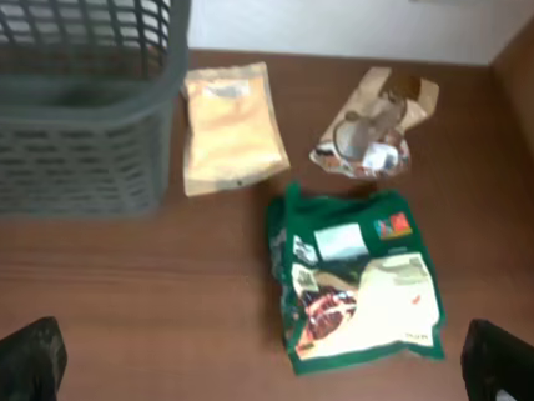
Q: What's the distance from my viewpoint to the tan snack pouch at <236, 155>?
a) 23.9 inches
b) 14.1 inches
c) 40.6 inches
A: a) 23.9 inches
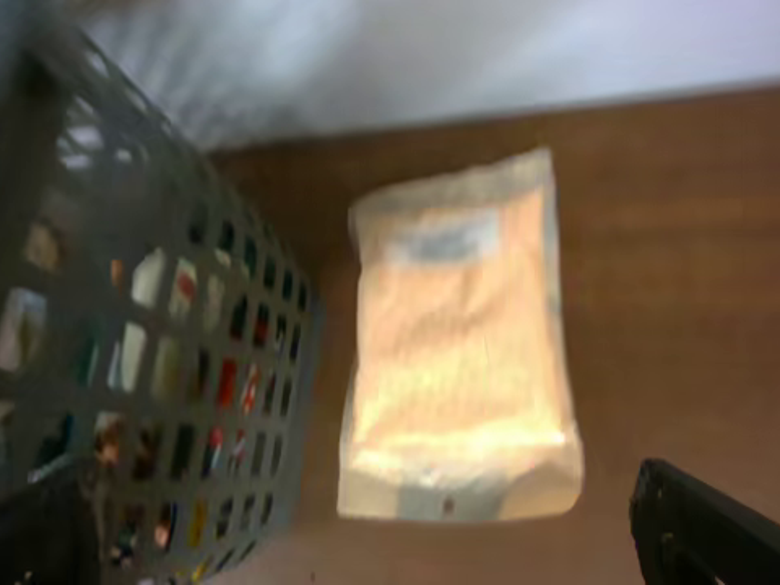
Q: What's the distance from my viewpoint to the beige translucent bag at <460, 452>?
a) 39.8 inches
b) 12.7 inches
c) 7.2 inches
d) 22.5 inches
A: b) 12.7 inches
